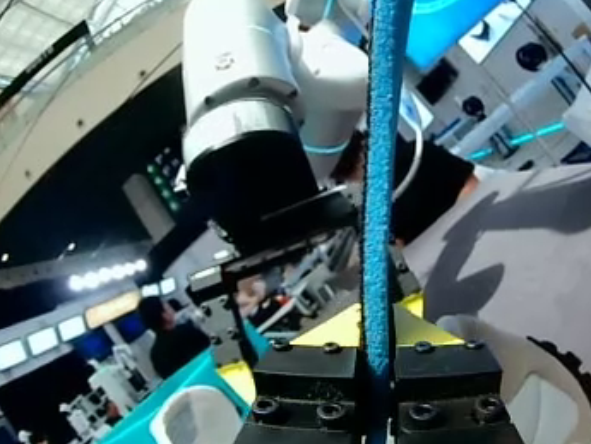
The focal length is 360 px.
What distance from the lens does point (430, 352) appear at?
0.270 feet

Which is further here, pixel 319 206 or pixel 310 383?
pixel 319 206

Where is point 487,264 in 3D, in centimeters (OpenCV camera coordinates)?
(25.6, 6.5, 44.2)

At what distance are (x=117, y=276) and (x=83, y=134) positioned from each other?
235.7 cm

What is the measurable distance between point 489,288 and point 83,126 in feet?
20.695

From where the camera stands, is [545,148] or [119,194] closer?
[545,148]

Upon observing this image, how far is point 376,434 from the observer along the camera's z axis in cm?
9.0

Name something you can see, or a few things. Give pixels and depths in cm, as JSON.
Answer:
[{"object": "shoe", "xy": [526, 379], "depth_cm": 10.8}, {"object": "insole", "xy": [386, 91], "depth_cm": 7.3}]

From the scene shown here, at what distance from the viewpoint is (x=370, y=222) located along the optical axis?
0.085m

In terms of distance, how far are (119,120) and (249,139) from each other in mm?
6299

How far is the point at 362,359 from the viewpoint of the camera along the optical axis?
0.090 metres

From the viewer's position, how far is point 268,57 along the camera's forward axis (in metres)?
0.259

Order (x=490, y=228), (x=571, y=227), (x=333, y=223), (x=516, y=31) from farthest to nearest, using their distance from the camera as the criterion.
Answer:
(x=516, y=31), (x=490, y=228), (x=571, y=227), (x=333, y=223)

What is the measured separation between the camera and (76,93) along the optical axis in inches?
200.45

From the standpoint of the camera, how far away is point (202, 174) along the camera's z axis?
18.0cm

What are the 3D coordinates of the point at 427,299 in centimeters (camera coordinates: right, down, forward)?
(19.4, 12.2, 51.8)

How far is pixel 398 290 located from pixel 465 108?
16.639 feet

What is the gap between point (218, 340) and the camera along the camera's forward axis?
0.683 ft
